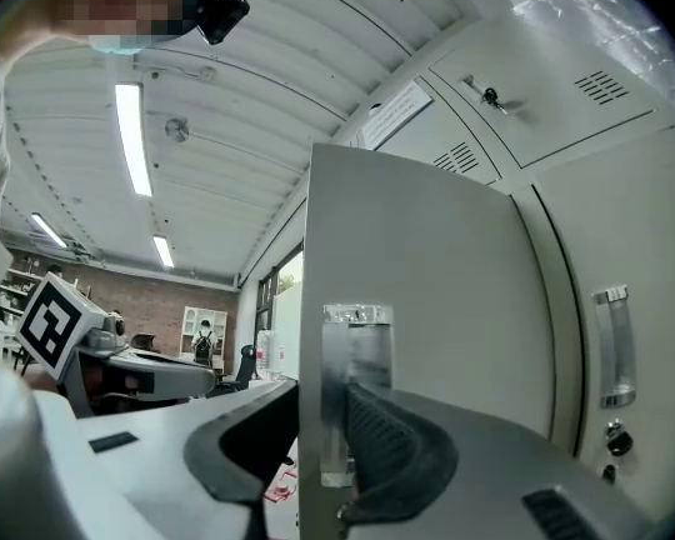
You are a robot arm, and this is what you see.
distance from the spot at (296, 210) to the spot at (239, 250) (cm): 177
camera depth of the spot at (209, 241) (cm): 280
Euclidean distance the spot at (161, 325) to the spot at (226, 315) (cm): 153
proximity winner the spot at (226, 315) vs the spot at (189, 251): spot at (189, 251)
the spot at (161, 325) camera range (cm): 306
